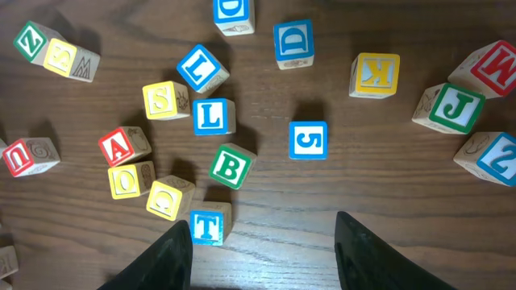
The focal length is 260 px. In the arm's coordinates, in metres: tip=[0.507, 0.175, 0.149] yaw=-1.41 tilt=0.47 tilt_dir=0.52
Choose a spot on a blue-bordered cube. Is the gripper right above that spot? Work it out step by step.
Blue-bordered cube: at (201, 69)
Spot straight below the gripper: (284, 182)
Error right in the picture: about -0.068 m
Error up in the picture: about 0.098 m
Picture right, in the arm's axes = (cos(yaw), sin(yaw)) = (cos(-1.41), sin(-1.41)) = (0.160, -0.987)
Picture up, in the arm's axes = (-sin(yaw), cos(yaw)) = (0.987, 0.160)
Move = error right * picture right + error up * picture up = -0.068 * (0.160, -0.987) + 0.098 * (0.987, 0.160) = (0.086, 0.083) m
New position = tip + move = (0.507, 0.175) + (0.086, 0.083) = (0.593, 0.258) m
Distance to move = sqrt(0.086^2 + 0.083^2) = 0.120 m
Lined up (within 0.02 m)? 0.120 >= 0.02, so no
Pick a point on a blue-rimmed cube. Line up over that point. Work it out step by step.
Blue-rimmed cube: at (294, 47)
Spot straight below the gripper: (284, 182)
Error right in the picture: about 0.010 m
Error up in the picture: about 0.112 m
Picture right, in the arm's axes = (cos(yaw), sin(yaw)) = (cos(-1.41), sin(-1.41)) = (0.160, -0.987)
Picture up, in the arm's axes = (-sin(yaw), cos(yaw)) = (0.987, 0.160)
Move = error right * picture right + error up * picture up = 0.010 * (0.160, -0.987) + 0.112 * (0.987, 0.160) = (0.112, 0.008) m
New position = tip + move = (0.507, 0.175) + (0.112, 0.008) = (0.619, 0.183) m
Distance to move = sqrt(0.112^2 + 0.008^2) = 0.112 m
Lined up before the move (within 0.02 m)? 0.112 >= 0.02, so no
